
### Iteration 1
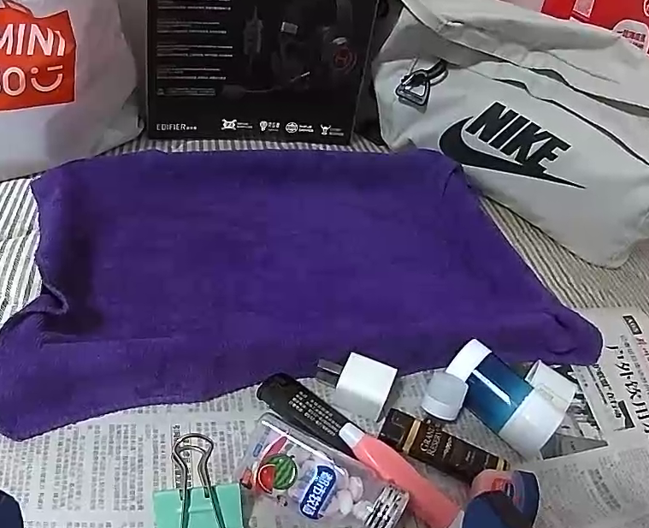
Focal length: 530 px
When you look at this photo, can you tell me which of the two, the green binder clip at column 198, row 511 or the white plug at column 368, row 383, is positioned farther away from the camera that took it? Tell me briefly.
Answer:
That would be the white plug.

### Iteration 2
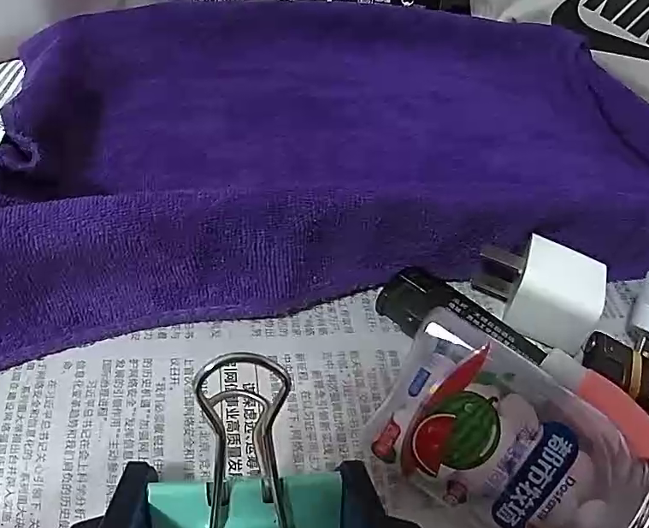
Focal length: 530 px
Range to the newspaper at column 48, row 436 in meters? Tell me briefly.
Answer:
Approximately 0.119 meters.
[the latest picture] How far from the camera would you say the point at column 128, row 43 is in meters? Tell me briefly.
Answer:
I'd estimate 0.268 meters.

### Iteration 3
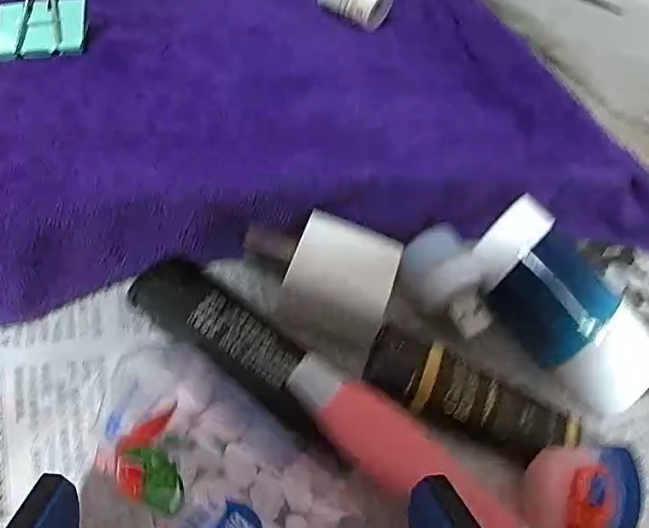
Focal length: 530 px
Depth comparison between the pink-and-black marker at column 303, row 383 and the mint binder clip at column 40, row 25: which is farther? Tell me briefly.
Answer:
My answer is the mint binder clip.

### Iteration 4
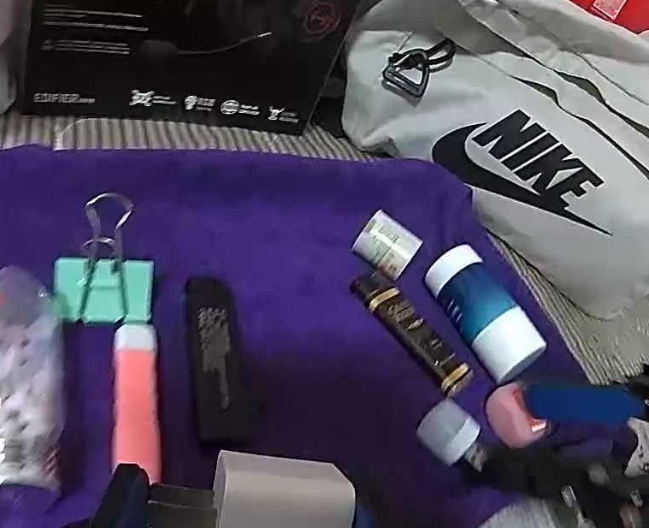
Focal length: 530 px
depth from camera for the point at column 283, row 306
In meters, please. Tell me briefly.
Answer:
It's 0.256 meters away.
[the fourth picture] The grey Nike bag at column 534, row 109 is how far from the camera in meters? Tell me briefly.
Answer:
About 0.353 meters from the camera.
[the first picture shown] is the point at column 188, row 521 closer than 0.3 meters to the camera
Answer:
Yes.
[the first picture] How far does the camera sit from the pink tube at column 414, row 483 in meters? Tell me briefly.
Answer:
Depth: 0.244 meters.
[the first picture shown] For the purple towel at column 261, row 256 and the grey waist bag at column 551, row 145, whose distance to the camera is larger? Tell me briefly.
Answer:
The grey waist bag is deeper.
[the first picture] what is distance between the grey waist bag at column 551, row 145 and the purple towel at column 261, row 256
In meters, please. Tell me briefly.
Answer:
0.286 meters or so.
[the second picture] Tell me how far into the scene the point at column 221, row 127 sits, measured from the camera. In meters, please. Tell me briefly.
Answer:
Around 0.232 meters.
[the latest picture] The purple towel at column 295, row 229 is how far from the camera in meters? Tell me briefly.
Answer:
It's about 0.301 meters away.
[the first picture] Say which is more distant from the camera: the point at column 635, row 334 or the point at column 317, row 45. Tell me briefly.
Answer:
The point at column 317, row 45, it's more distant.
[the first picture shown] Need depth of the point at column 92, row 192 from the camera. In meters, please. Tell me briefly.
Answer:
Its depth is about 0.381 meters.
